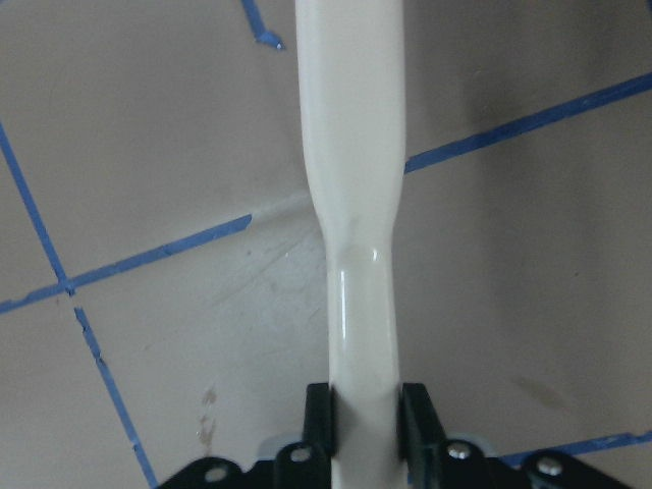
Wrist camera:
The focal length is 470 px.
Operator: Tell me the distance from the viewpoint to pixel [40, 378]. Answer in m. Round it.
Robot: That's 0.44 meters.
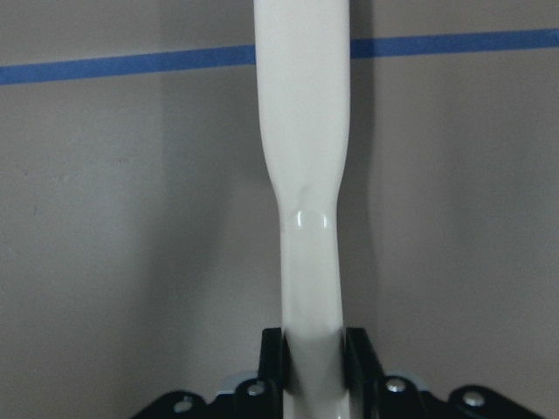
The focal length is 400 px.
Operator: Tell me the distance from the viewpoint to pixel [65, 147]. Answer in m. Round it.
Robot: That's 0.22 meters.
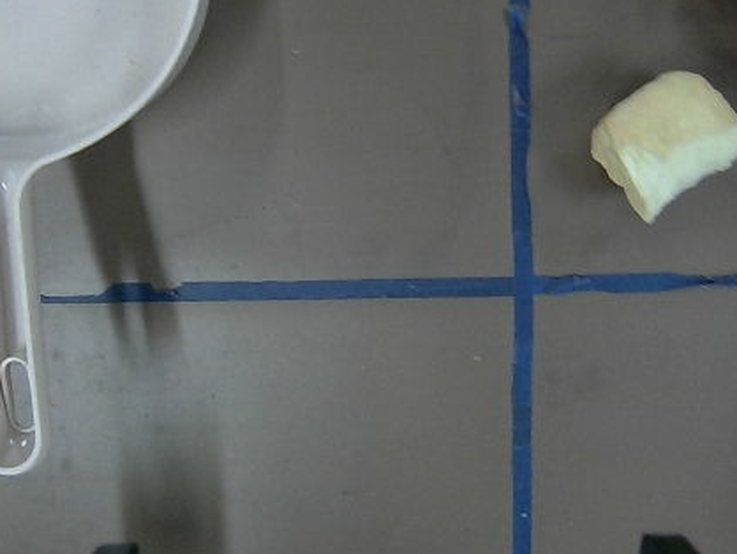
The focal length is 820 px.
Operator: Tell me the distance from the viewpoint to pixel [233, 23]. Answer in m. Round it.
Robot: That's 0.40 meters.
